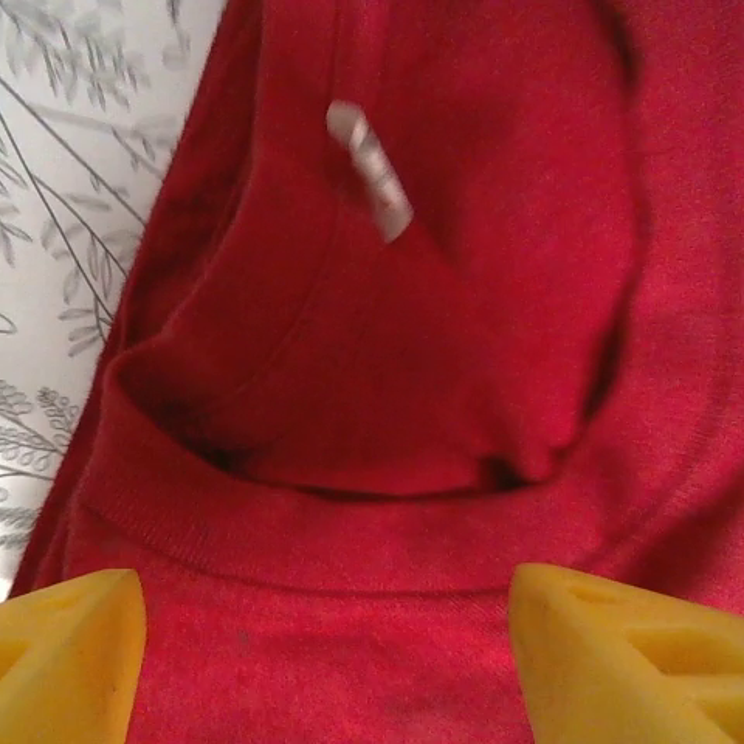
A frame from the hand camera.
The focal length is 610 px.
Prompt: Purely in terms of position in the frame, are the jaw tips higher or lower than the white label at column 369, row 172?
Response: lower

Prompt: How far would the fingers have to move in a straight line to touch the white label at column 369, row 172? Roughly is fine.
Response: around 7 centimetres

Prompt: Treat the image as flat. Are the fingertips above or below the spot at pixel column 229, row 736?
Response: above

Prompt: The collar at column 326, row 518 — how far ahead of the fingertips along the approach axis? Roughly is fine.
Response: around 3 centimetres

